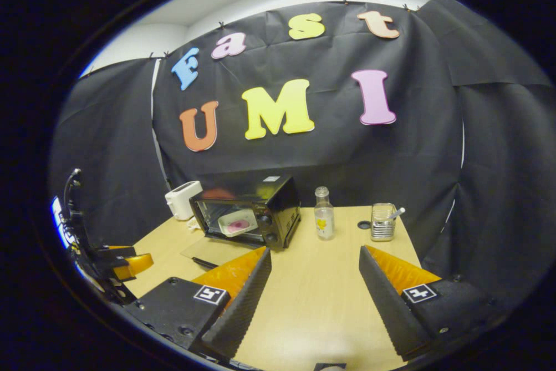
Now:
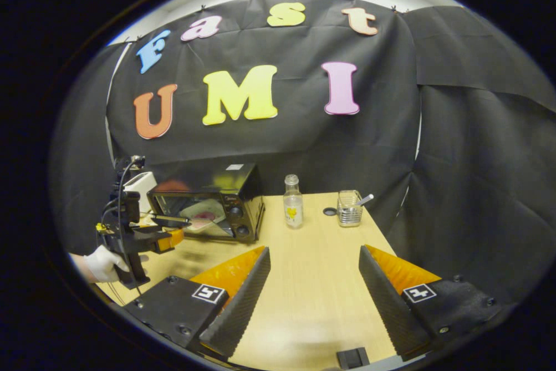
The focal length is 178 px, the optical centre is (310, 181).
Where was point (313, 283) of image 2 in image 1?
[326, 295]
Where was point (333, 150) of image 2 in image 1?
[374, 162]
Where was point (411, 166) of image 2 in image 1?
[457, 176]
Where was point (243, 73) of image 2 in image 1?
[278, 88]
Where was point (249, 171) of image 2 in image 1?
[284, 182]
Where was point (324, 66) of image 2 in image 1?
[353, 75]
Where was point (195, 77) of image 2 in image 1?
[234, 94]
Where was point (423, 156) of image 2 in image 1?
[468, 164]
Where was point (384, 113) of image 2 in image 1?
[424, 120]
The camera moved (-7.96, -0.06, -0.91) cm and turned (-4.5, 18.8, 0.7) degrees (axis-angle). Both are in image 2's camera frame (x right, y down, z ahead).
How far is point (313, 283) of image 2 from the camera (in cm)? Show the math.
Same point in image 1: (326, 295)
Lens distortion: too large to triangulate
Estimated depth ≈ 35.8 cm
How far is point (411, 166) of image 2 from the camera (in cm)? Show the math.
Same point in image 1: (457, 176)
Lens distortion: too large to triangulate
Estimated depth ≈ 89.1 cm
